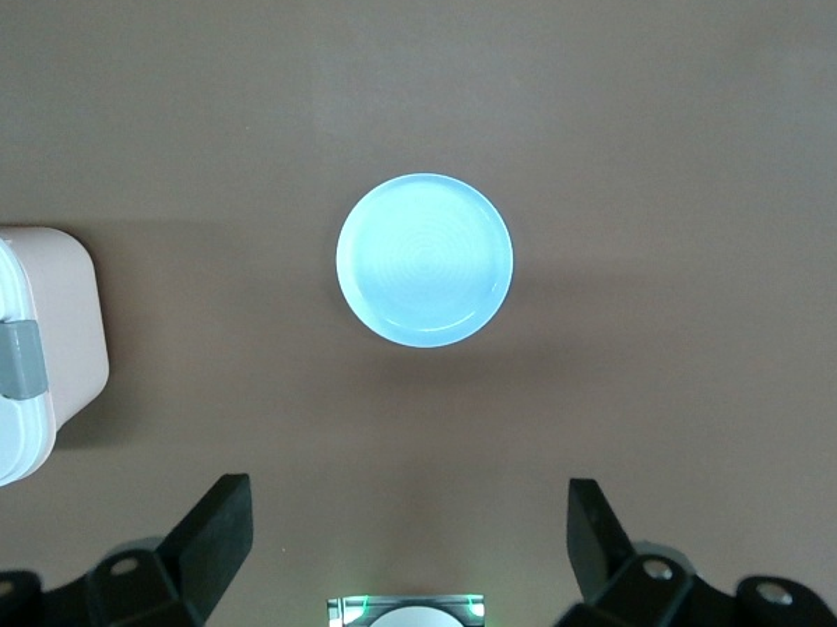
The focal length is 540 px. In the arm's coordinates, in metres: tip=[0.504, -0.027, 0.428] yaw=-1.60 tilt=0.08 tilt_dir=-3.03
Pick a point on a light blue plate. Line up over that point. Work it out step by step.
Light blue plate: at (424, 257)
Spot straight below the gripper: (431, 272)
Error right in the image: about -0.007 m
Error up in the image: about 0.016 m
Image right, in the arm's axes = (cos(yaw), sin(yaw)) = (cos(-1.60), sin(-1.60)) = (-0.029, -1.000)
Image up, in the arm's axes = (-sin(yaw), cos(yaw)) = (1.000, -0.029)
Move = error right * image right + error up * image up = -0.007 * (-0.029, -1.000) + 0.016 * (1.000, -0.029) = (0.016, 0.007) m
New position = tip + move = (0.504, -0.027) + (0.016, 0.007) = (0.520, -0.020) m
Length of the move = sqrt(0.016^2 + 0.007^2) = 0.017 m
Already lined up (within 0.02 m)? 0.017 < 0.02, so yes
